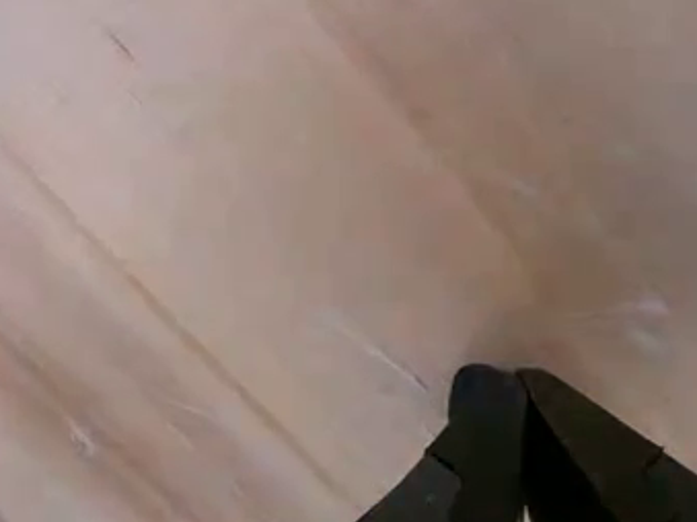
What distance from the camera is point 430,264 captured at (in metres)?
0.106

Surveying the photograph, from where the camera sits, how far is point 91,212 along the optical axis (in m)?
0.114

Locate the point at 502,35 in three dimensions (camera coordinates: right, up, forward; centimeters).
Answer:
(2.2, 3.3, 9.5)

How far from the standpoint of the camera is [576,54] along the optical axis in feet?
0.309

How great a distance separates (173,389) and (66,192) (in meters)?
0.036

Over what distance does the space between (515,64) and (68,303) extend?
0.268 feet

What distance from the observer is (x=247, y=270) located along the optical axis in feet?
0.368

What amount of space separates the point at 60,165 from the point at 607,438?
0.091 m

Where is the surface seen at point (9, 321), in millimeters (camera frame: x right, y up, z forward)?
(-55, -10, 122)

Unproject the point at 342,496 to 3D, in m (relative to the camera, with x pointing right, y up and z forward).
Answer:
(-0.001, -0.042, 0.120)

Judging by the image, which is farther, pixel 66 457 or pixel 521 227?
pixel 66 457

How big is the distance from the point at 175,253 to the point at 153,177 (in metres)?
0.012

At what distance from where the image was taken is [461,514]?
0.059 m

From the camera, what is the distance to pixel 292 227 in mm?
109

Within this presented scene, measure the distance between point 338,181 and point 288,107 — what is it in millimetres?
13

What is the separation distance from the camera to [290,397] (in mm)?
117

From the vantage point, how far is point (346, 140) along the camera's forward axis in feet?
0.341

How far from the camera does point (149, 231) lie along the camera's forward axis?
4.47 inches

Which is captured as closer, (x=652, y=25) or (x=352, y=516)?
(x=652, y=25)
